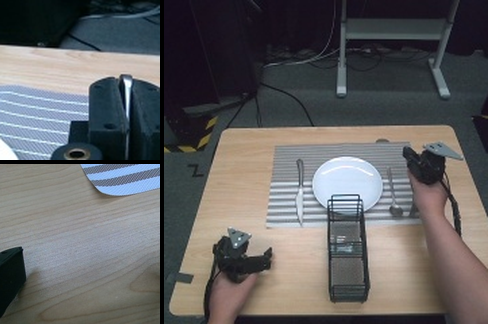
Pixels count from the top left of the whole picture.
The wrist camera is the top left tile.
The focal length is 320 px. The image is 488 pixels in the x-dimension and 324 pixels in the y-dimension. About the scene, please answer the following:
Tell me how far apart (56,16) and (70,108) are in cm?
133.3

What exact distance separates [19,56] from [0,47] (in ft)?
0.14

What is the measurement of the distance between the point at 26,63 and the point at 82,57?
6.3cm

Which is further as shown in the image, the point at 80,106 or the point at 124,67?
the point at 124,67

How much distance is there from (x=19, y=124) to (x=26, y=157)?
0.04 metres

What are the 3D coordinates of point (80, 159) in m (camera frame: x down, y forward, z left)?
(0.017, 0.068, 0.000)

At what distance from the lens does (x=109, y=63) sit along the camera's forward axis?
33.7 cm

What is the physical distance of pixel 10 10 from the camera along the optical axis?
1.47 m

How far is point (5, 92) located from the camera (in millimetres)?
323

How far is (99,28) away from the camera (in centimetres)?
179.6

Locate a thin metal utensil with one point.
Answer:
[125,85]

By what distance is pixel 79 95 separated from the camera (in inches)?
11.87

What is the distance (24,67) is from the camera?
0.36m

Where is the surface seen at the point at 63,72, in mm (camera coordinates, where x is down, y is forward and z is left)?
(-8, 339, 17)

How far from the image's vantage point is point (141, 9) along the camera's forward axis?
189.4cm

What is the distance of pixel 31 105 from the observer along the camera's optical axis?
0.30 m

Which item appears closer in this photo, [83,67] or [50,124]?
[50,124]

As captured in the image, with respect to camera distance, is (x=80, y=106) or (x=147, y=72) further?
(x=147, y=72)
